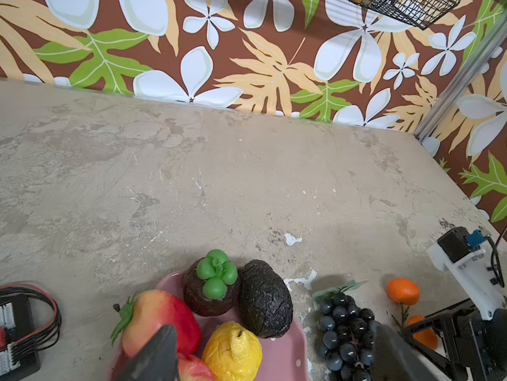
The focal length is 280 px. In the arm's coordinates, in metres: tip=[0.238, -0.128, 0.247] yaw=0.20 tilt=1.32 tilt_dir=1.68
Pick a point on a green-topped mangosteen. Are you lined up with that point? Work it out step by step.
Green-topped mangosteen: pixel (211, 286)
Where the gripper would land if it went straight down: below the image
Offset right in the image ~ -0.008 m
Offset up in the image ~ 0.107 m
Image right, in the arm's axes = (cos(yaw), sin(yaw)) = (cos(0.20), sin(0.20)) = (0.980, 0.199)
Image up, in the arm's axes = (-sin(yaw), cos(yaw)) = (-0.199, 0.980)
Move = offset right * image right + offset up * image up = -0.008 * (0.980, 0.199) + 0.107 * (-0.199, 0.980) = (-0.029, 0.103) m
New position = tip + move = (0.238, -0.128) + (-0.029, 0.103) = (0.209, -0.025) m
Length of the move = sqrt((-0.029)**2 + 0.103**2) = 0.107 m
Lined up (within 0.02 m)? 0.107 >= 0.02, so no
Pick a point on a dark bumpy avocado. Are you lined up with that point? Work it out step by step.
Dark bumpy avocado: pixel (264, 298)
Where the gripper would land if it went straight down: below the image
Offset right in the image ~ 0.048 m
Offset up in the image ~ 0.106 m
Image right, in the arm's axes = (cos(yaw), sin(yaw)) = (cos(0.20), sin(0.20)) = (0.980, 0.199)
Image up, in the arm's axes = (-sin(yaw), cos(yaw)) = (-0.199, 0.980)
Move = offset right * image right + offset up * image up = 0.048 * (0.980, 0.199) + 0.106 * (-0.199, 0.980) = (0.026, 0.113) m
New position = tip + move = (0.238, -0.128) + (0.026, 0.113) = (0.264, -0.015) m
Length of the move = sqrt(0.026**2 + 0.113**2) = 0.116 m
Lined up (within 0.02 m)? 0.116 >= 0.02, so no
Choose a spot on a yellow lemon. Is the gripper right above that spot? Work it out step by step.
Yellow lemon: pixel (233, 352)
Where the gripper would land if it went straight down: below the image
Offset right in the image ~ 0.021 m
Offset up in the image ~ 0.055 m
Image right, in the arm's axes = (cos(yaw), sin(yaw)) = (cos(0.20), sin(0.20)) = (0.980, 0.199)
Image up, in the arm's axes = (-sin(yaw), cos(yaw)) = (-0.199, 0.980)
Move = offset right * image right + offset up * image up = 0.021 * (0.980, 0.199) + 0.055 * (-0.199, 0.980) = (0.010, 0.058) m
New position = tip + move = (0.238, -0.128) + (0.010, 0.058) = (0.248, -0.070) m
Length of the move = sqrt(0.010**2 + 0.058**2) = 0.059 m
Lined up (within 0.02 m)? 0.059 >= 0.02, so no
